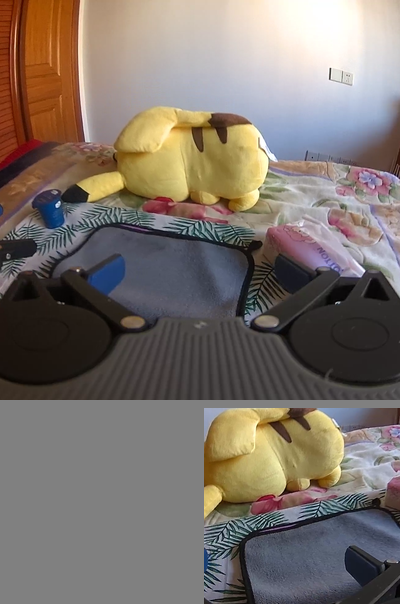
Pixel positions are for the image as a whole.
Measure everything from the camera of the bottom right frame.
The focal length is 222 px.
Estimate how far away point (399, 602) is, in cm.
6.1
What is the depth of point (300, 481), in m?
0.54
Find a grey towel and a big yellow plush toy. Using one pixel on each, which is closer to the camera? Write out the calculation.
Grey towel: at (329, 552), depth ≈ 32.8 cm
Big yellow plush toy: at (269, 463), depth ≈ 50.1 cm
Depths: 32.8 < 50.1
Closer: grey towel
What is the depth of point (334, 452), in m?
0.53
